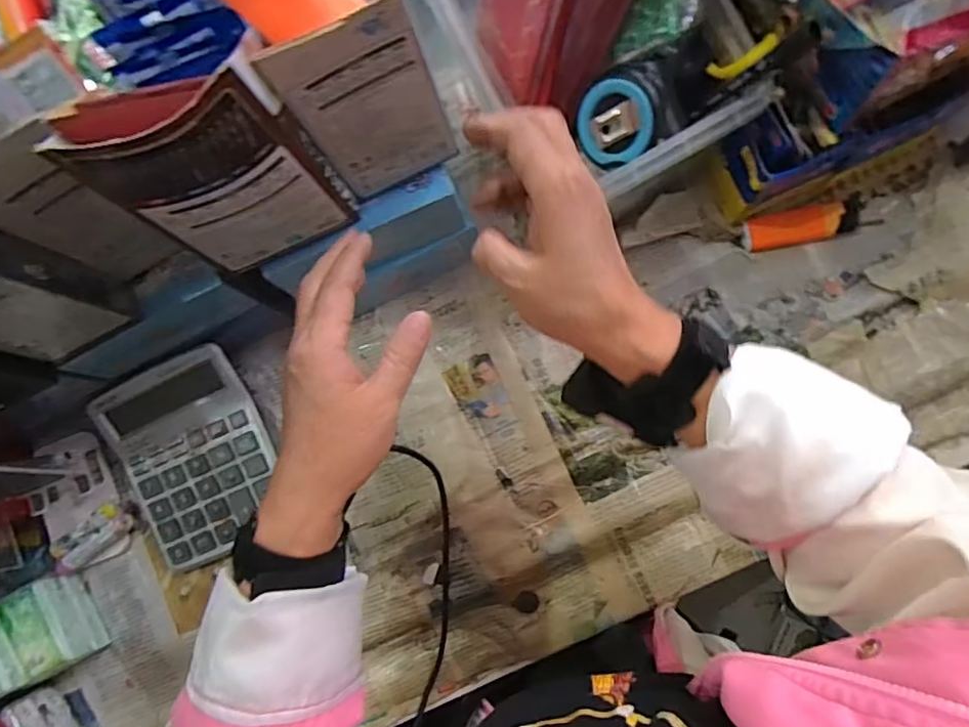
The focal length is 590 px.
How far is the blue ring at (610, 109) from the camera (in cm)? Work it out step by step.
Edge pixels: (616, 74), (615, 168)
Real size: about 6.1 cm
Size in pixels = sqrt((616 - 615)^2 + (168 - 74)^2) = 94 px
Distance from the camera = focal length * real size / size in pixels = 590 * 6.1 / 94 = 38.3 cm
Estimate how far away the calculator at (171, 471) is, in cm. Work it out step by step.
Edge pixels: (134, 376), (226, 556)
Real size: about 17.5 cm
Size in pixels = sqrt((226 - 134)^2 + (556 - 376)^2) = 202 px
Distance from the camera = focal length * real size / size in pixels = 590 * 17.5 / 202 = 51.1 cm
